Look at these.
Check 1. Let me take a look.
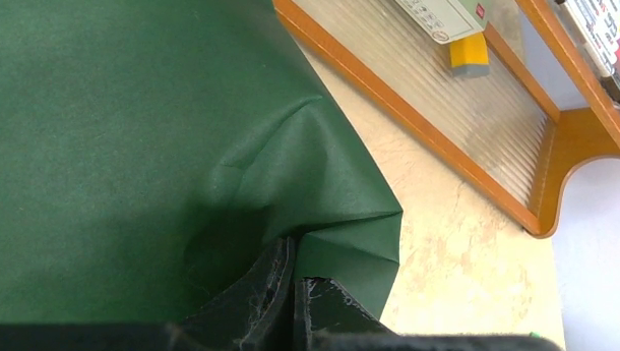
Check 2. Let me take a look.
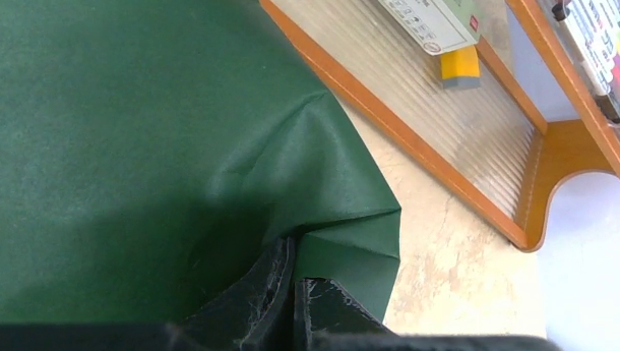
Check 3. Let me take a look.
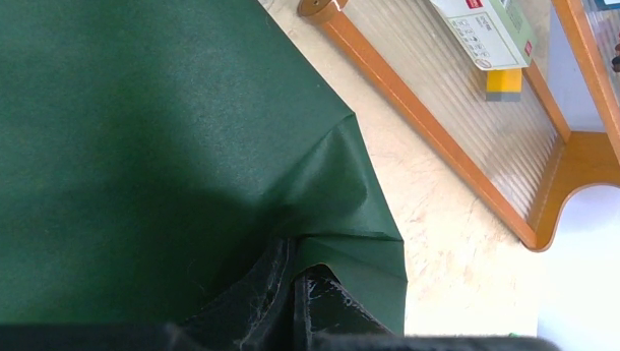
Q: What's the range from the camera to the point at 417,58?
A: about 16.0 in
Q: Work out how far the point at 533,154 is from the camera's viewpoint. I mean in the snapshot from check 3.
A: about 23.7 in
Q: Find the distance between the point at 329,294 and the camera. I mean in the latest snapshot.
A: about 3.7 in
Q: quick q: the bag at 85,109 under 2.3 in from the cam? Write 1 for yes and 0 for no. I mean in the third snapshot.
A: 0
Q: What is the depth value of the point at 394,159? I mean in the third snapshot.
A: about 16.5 in
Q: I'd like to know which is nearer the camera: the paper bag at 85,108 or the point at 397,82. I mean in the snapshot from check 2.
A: the paper bag at 85,108
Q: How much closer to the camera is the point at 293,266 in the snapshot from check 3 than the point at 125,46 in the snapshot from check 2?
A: 0.9 in
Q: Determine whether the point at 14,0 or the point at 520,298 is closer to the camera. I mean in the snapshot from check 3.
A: the point at 14,0
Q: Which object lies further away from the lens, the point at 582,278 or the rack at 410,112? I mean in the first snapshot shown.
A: the point at 582,278
